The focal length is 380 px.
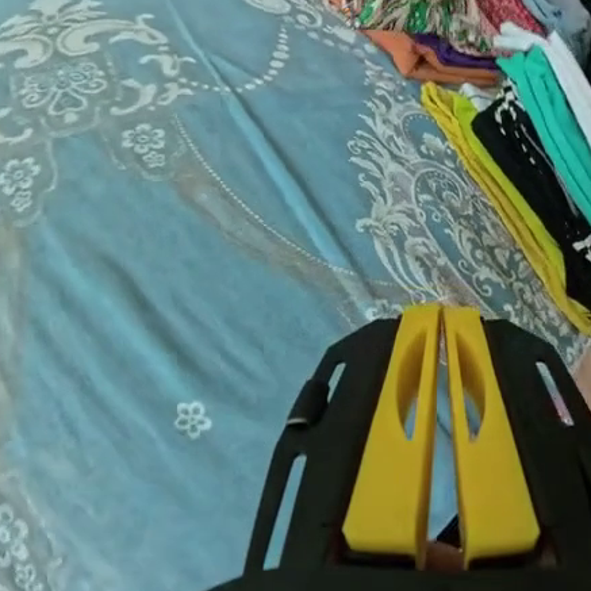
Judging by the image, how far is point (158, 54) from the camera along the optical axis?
1.426 feet

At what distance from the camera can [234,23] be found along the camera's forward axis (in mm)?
498

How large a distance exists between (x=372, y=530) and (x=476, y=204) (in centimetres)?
51.0

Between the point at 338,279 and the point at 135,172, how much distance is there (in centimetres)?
22.6

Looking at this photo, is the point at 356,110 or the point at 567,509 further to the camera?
the point at 356,110

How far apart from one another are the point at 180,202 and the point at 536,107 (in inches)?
17.71

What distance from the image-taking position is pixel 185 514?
0.25 meters

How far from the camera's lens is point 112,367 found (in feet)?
0.94

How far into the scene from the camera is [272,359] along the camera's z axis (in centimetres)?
31.8

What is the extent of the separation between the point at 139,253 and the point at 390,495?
315 millimetres

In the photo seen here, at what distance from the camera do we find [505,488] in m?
0.06

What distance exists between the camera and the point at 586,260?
39.8 cm

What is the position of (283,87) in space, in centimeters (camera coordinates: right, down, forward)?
(-3.2, -26.3, 46.2)

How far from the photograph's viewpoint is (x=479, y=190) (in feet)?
1.62

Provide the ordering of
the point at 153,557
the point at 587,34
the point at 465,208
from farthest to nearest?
the point at 587,34 > the point at 465,208 > the point at 153,557

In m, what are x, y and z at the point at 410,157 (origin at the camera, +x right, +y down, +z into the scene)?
(0.143, -0.187, 0.478)

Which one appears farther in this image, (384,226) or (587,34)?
(587,34)

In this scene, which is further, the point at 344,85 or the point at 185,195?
the point at 344,85

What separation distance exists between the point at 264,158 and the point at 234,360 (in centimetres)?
21.6

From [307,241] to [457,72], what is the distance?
0.47m

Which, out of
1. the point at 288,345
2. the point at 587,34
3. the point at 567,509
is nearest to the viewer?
the point at 567,509

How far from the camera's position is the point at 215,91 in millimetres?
432

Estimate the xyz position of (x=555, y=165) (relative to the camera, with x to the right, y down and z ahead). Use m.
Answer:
(0.322, -0.181, 0.399)
